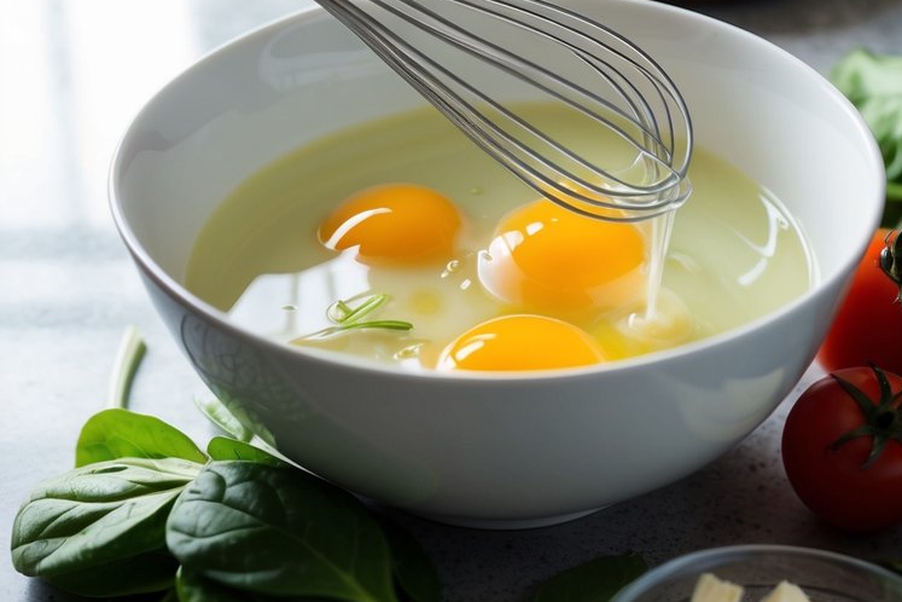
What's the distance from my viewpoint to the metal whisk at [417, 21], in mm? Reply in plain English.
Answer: The distance between the lens and the metal whisk at [417, 21] is 698 millimetres.
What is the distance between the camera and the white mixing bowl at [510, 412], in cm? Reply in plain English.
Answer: The white mixing bowl at [510, 412] lies at roughly 59.0 centimetres from the camera.
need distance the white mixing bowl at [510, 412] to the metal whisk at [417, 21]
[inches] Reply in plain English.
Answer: Measured in 3D, the distance from the white mixing bowl at [510, 412] to the metal whisk at [417, 21] is 6.0 inches.
